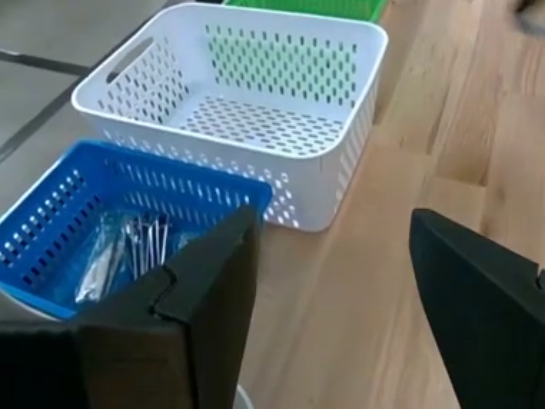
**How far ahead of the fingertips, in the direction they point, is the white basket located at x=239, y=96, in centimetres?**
32.4 centimeters

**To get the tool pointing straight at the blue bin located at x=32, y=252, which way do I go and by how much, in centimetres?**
18.1 centimeters left; 10.4 centimeters down

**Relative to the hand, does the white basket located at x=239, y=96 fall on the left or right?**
left

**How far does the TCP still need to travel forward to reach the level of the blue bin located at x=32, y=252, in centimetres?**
15.9 centimeters

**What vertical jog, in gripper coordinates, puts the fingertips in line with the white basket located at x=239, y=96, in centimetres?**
4.0 centimeters down

